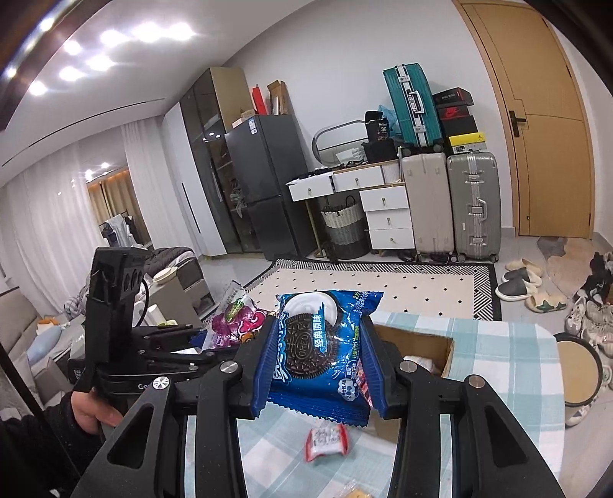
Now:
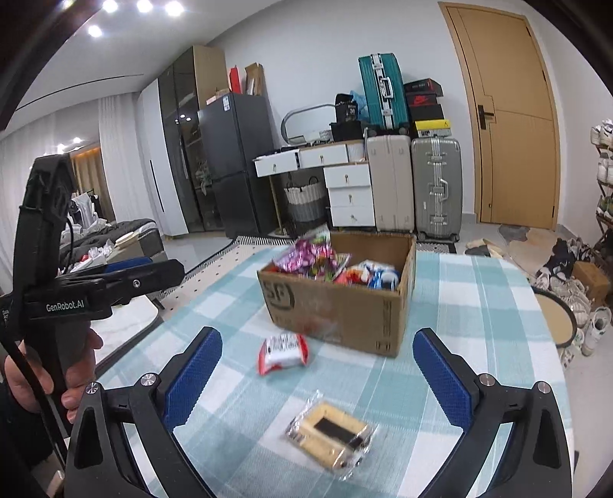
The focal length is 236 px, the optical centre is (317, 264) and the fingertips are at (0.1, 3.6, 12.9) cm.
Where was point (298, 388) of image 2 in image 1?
[338, 473]
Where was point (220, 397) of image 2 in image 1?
[273, 476]
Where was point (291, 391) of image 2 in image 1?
[332, 475]
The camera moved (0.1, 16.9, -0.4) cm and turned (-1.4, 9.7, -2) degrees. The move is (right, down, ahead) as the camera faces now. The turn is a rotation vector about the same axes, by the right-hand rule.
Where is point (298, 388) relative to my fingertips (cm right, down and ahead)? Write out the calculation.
Same point in image 1: (338, 473)
Lens distortion: too large to triangulate
Depth by eye ≈ 28.2 cm
Right of the camera ≈ -2.5 cm
Down from the camera ≈ 16.5 cm
Offset = (right, down, depth) - fingertips = (-2.5, 16.5, 28.2) - (0.1, 3.6, 12.9) = (-2.6, 12.9, 15.3) cm
Is that point where the fingertips would close? no
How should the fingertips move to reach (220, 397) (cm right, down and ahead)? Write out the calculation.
Same point in image 1: (273, 476)
Lens distortion: too large to triangulate
Depth by eye ≈ 27.7 cm
Right of the camera ≈ -13.9 cm
Down from the camera ≈ 18.9 cm
Offset = (right, down, depth) - fingertips = (-13.9, 18.9, 27.7) - (0.1, 3.6, 12.9) = (-14.0, 15.3, 14.8) cm
Is that point where the fingertips would close? no
